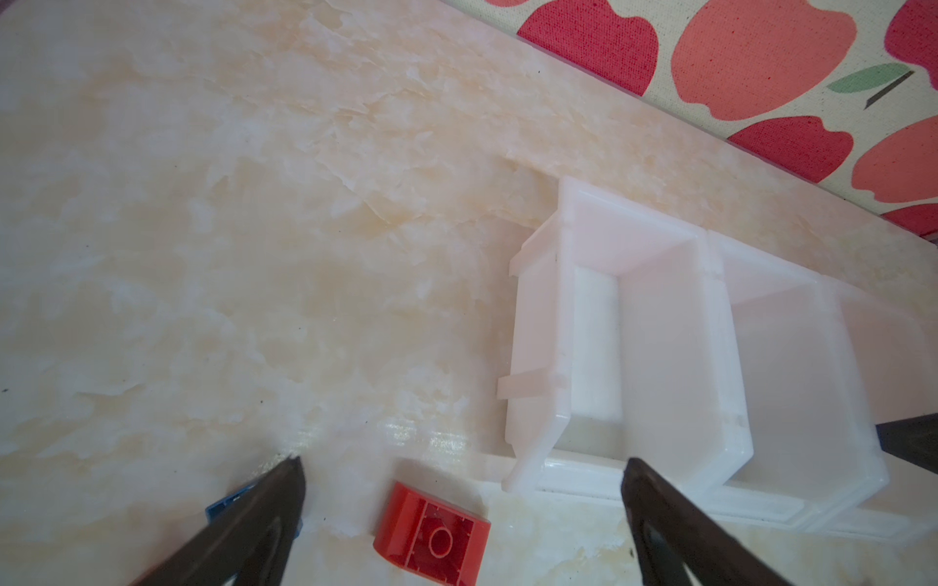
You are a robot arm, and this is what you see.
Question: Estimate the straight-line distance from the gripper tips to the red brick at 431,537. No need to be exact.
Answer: About 5in straight-line.

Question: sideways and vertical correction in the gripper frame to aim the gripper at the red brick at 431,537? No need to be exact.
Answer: It's 1in left and 4in down in the gripper's frame.

